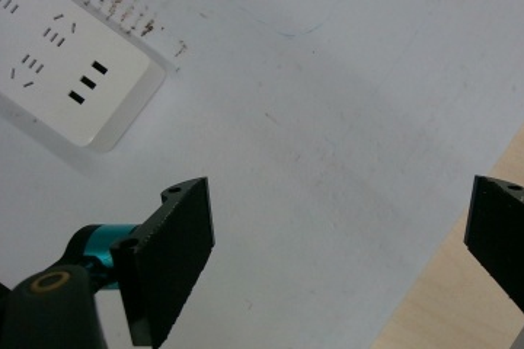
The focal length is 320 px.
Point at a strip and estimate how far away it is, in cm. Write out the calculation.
Pixel: (66, 69)
Endpoints: (29, 112), (95, 20)
Apparent span = sqrt((95 - 29)^2 + (112 - 20)^2) = 113 px
Physical span: about 8.3 cm
Depth = focal length * physical span / apparent span = 320 * 8.3 / 113 = 23.5 cm
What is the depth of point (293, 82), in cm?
26.5
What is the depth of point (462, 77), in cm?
26.8
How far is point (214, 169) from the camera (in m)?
0.260
